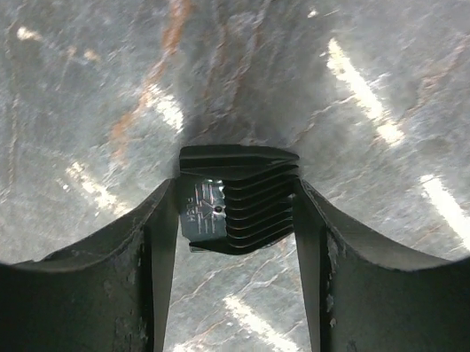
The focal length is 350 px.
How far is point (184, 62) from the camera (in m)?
0.13
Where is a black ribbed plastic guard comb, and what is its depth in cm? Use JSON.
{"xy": [235, 188], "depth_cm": 13.6}
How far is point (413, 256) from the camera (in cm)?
7.0
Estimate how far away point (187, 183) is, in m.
0.14
